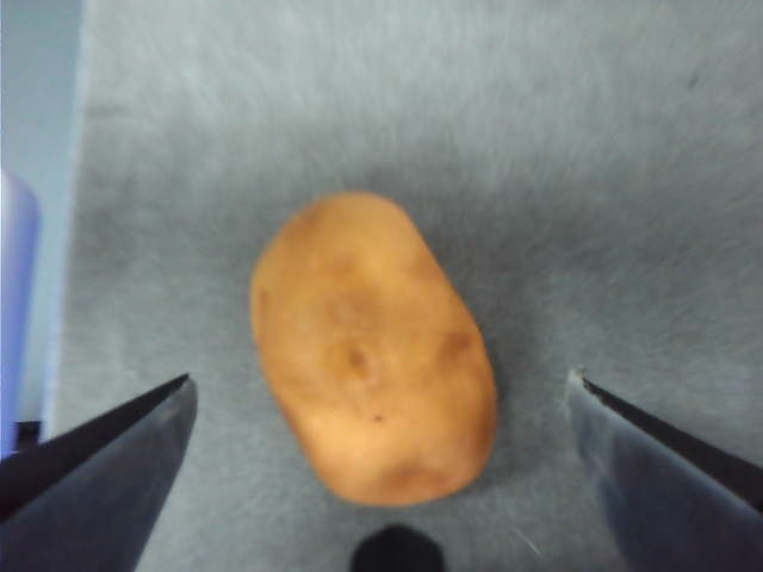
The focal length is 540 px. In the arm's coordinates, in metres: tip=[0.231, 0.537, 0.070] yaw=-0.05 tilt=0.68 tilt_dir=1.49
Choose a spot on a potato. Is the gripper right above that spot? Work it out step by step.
Potato: at (371, 352)
Spot straight below the gripper: (390, 387)
Error right in the image ≈ -0.004 m
Error up in the image ≈ 0.009 m
Image right, in the arm's axes = (cos(yaw), sin(yaw)) = (cos(-0.05), sin(-0.05)) = (0.999, -0.050)
Image up, in the arm's axes = (-sin(yaw), cos(yaw)) = (0.050, 0.999)
Move = error right × image right + error up × image up = -0.004 × (0.999, -0.050) + 0.009 × (0.050, 0.999) = (-0.004, 0.009) m
Target = tip + move = (0.231, 0.537) + (-0.004, 0.009) = (0.227, 0.546) m
Distance to move = √((-0.004)² + 0.009²) = 0.010 m
Lined up (within 0.02 m)? 0.010 < 0.02, so yes
